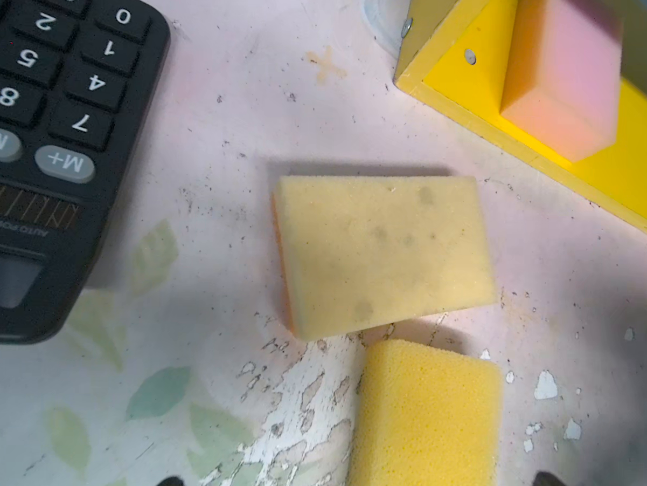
point column 268, row 90 depth (from camera)	20 cm.
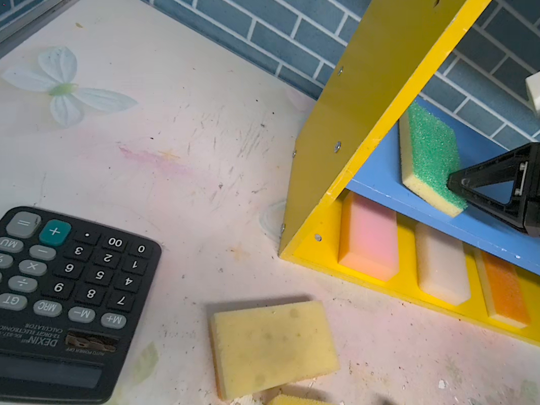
point column 520, row 158 depth (from camera)	25 cm.
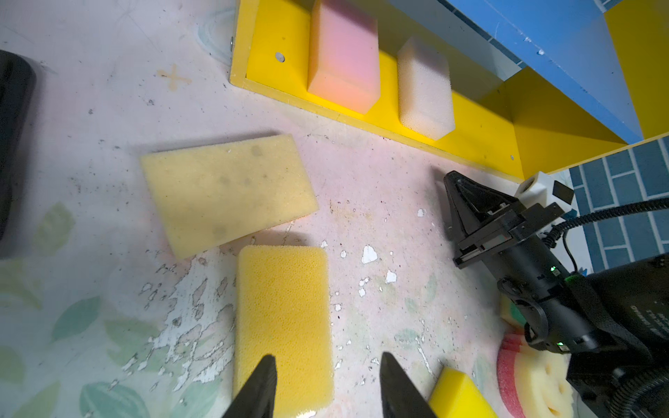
point column 97, row 307 depth (from camera)	15 cm.
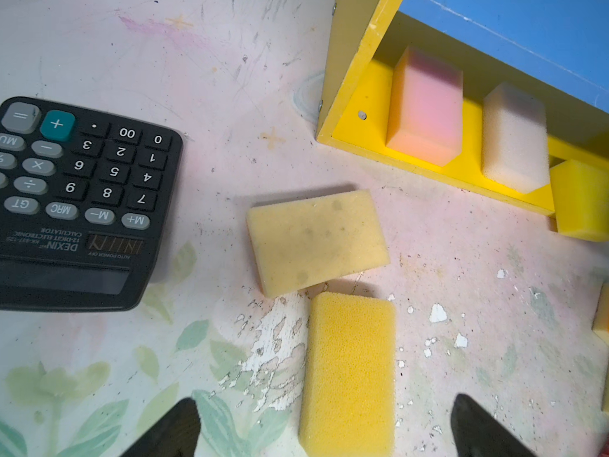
point column 458, row 189 depth (from camera)	32 cm.
